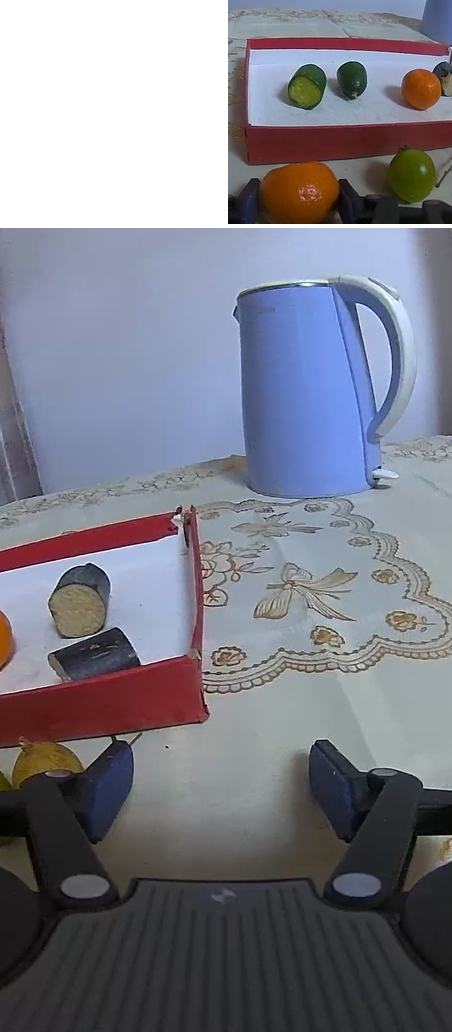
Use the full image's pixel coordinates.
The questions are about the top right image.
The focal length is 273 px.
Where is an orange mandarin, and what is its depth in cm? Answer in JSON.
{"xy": [299, 195], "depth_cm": 12.2}
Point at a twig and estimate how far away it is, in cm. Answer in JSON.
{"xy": [450, 168], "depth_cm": 18.2}
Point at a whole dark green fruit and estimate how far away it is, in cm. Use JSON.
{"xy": [352, 80], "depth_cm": 26.4}
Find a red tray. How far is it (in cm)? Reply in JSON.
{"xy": [345, 141], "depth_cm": 18.6}
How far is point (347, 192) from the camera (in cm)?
12.4
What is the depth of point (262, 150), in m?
0.183
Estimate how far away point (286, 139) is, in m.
0.179
